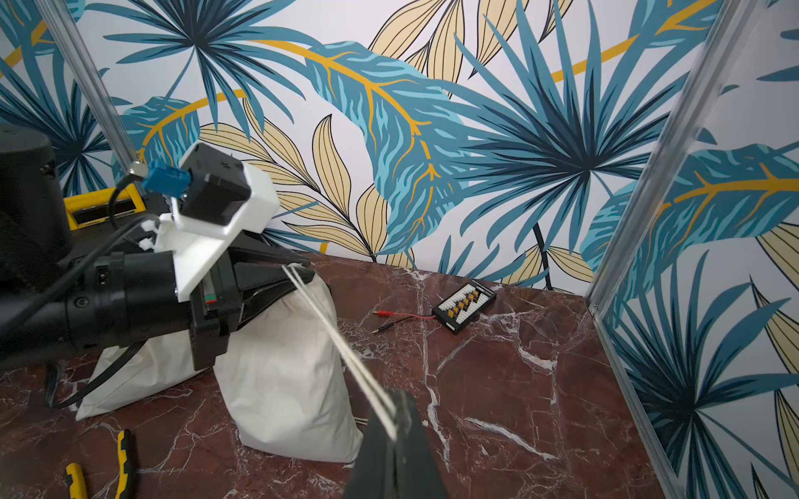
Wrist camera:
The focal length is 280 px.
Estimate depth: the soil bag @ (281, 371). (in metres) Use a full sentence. From the viewpoint of this photo, the soil bag @ (281, 371) is 0.288 m away.
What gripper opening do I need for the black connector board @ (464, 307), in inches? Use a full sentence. For the black connector board @ (464, 307), the width is 2.7 in.
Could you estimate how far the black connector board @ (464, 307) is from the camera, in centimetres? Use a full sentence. From the lens, the black connector board @ (464, 307) is about 60.4 cm away.
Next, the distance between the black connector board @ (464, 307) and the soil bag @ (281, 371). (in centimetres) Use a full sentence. The black connector board @ (464, 307) and the soil bag @ (281, 371) are 41.5 cm apart.
